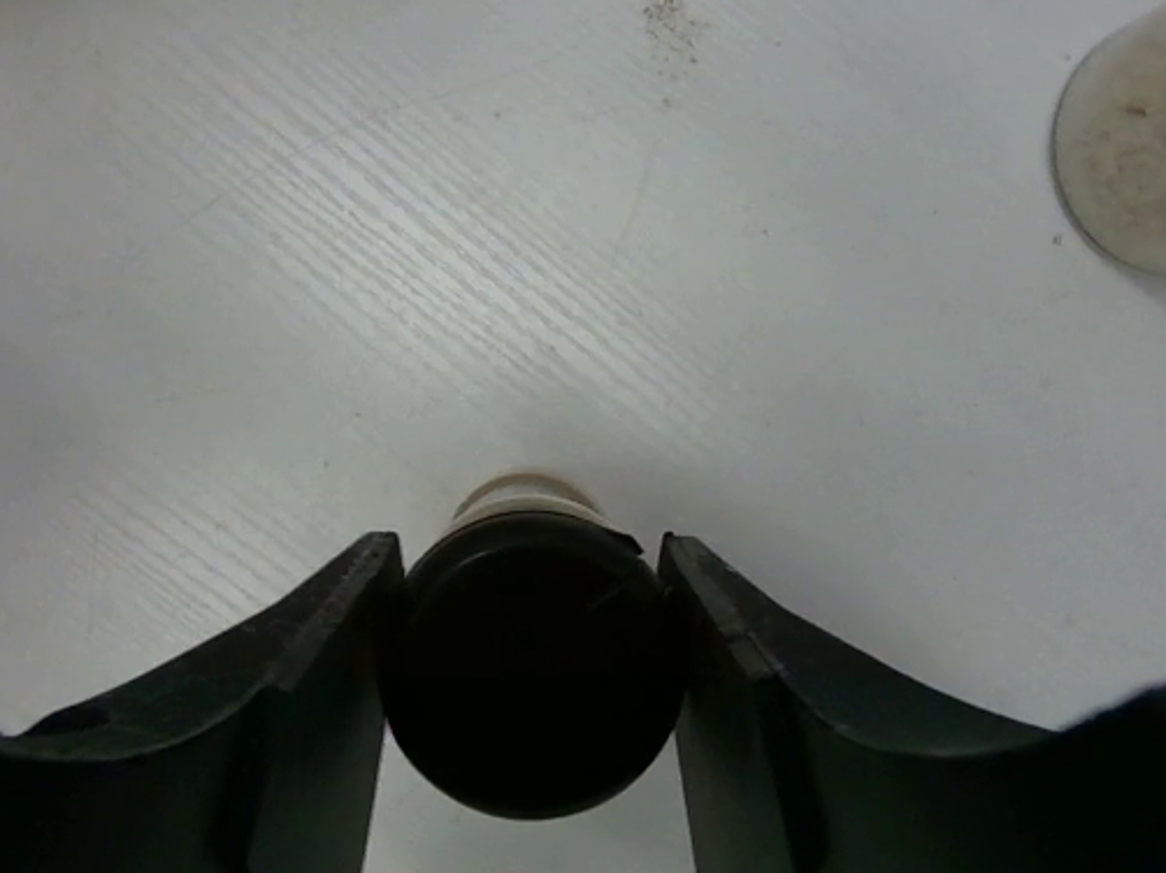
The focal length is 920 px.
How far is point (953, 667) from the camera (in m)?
0.220
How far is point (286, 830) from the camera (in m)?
0.084
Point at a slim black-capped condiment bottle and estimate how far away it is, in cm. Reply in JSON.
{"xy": [535, 672], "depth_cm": 11.4}
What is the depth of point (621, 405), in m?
0.219
